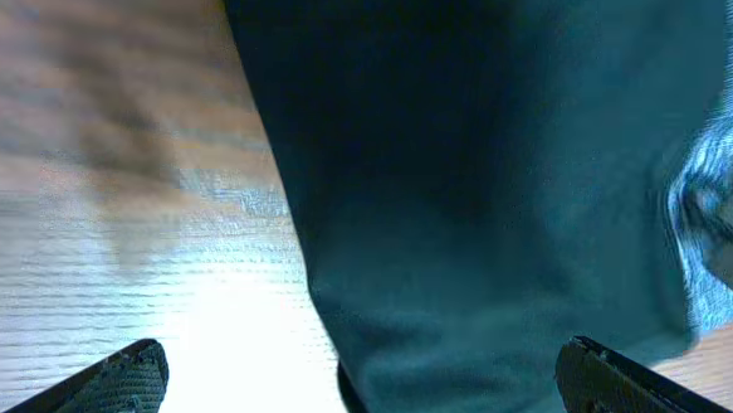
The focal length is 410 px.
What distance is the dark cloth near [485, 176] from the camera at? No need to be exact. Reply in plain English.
The depth is 0.17 meters.

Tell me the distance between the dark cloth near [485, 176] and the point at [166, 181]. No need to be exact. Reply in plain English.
Approximately 0.12 meters.

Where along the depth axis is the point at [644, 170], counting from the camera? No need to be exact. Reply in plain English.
Roughly 0.20 meters.

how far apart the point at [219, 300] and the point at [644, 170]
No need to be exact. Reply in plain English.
Somewhere around 0.21 meters.

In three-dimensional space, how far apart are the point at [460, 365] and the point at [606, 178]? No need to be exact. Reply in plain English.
The distance is about 0.11 meters.

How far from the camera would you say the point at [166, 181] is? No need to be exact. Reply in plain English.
Approximately 0.14 meters.

